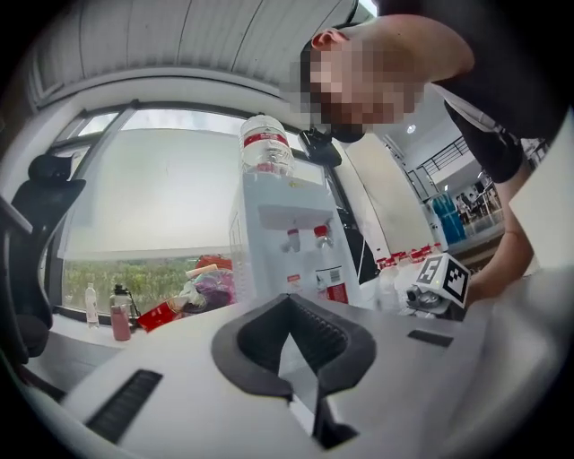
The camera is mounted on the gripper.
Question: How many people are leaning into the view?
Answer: There is one person leaning into the view.

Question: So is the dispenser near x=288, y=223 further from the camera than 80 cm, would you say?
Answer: No

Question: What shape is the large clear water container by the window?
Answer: Roughly cylindrical

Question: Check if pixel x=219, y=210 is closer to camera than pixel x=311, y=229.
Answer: No

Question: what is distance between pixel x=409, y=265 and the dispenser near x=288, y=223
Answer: 67 cm

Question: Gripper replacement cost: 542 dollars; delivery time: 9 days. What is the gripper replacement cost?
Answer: 542 dollars

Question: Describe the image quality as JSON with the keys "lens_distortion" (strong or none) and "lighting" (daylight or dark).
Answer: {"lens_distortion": "strong", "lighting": "daylight"}

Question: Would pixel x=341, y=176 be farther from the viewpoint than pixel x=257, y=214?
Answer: Yes

